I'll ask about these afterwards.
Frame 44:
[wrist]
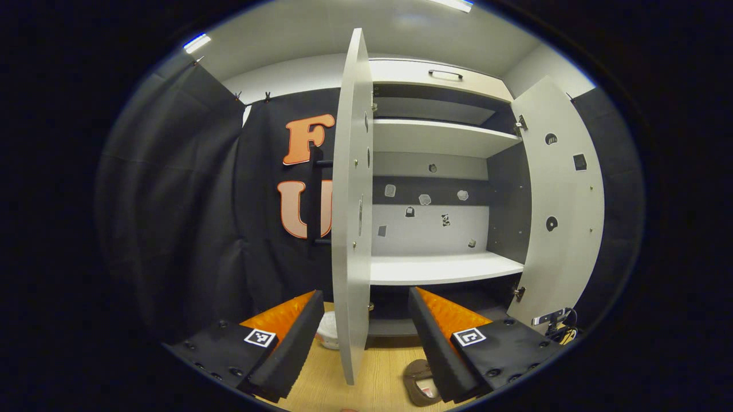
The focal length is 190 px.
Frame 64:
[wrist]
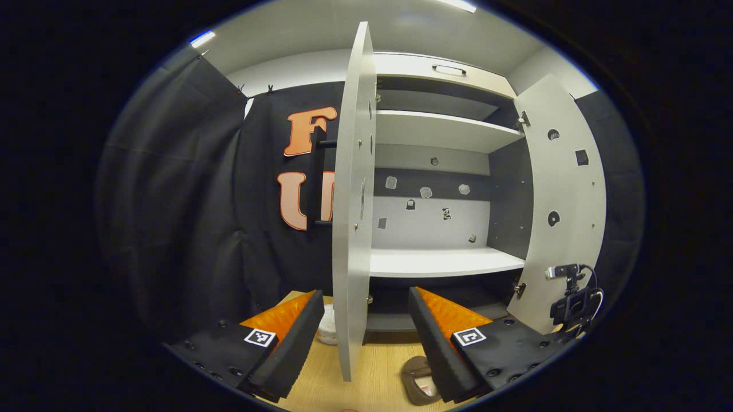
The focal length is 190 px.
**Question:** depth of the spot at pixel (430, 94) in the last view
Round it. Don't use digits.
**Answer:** fifty-four centimetres

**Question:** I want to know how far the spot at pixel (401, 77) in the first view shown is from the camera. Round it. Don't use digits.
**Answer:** forty-three centimetres

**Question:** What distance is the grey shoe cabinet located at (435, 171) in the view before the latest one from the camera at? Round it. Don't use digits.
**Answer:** seventy-five centimetres

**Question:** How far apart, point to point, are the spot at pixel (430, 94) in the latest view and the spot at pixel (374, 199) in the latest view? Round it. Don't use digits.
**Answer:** fifty-four centimetres

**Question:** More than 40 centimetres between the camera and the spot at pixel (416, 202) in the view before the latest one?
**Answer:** yes

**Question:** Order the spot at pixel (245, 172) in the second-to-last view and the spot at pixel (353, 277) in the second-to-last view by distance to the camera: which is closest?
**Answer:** the spot at pixel (353, 277) in the second-to-last view

